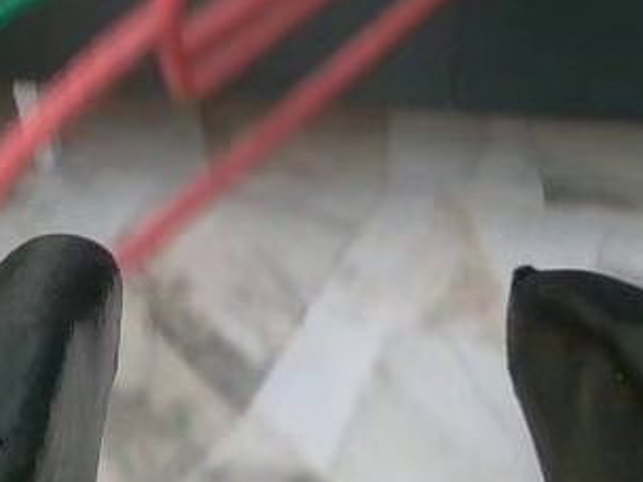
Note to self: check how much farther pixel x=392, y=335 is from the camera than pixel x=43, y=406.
103.2 cm
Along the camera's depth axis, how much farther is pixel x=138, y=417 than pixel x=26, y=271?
92.8 cm
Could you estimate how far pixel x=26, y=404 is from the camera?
6.4 cm
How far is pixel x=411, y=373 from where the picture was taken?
105.7 cm
